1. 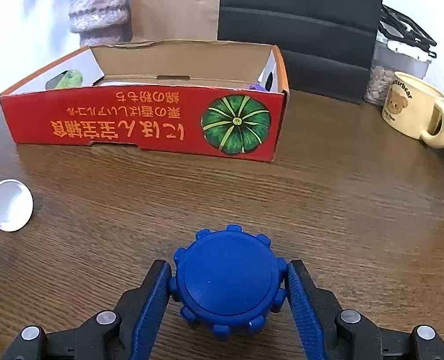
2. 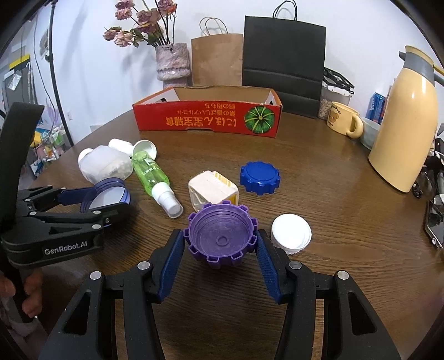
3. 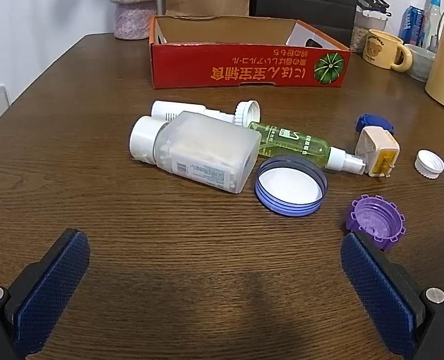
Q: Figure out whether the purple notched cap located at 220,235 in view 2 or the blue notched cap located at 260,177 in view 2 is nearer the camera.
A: purple notched cap
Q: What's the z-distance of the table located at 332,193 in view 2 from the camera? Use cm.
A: 20.3
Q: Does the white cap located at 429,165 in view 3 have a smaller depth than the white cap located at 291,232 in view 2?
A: no
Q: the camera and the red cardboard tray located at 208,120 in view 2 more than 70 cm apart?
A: no
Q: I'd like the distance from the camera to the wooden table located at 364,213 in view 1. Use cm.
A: 19.8
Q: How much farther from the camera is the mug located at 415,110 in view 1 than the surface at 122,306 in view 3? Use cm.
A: 11.7
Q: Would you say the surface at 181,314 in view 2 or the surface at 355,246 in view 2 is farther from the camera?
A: surface at 355,246 in view 2
